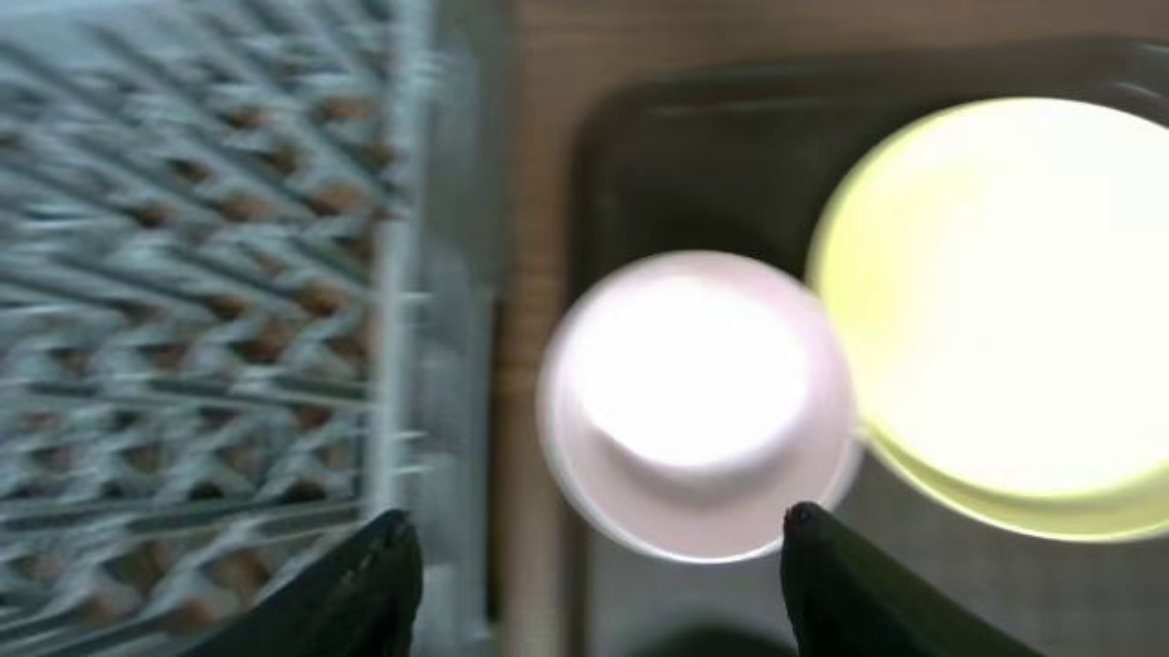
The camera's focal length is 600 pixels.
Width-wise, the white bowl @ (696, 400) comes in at 127 mm.
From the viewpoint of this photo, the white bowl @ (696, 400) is 258 mm away.
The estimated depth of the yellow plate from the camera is 264 mm.
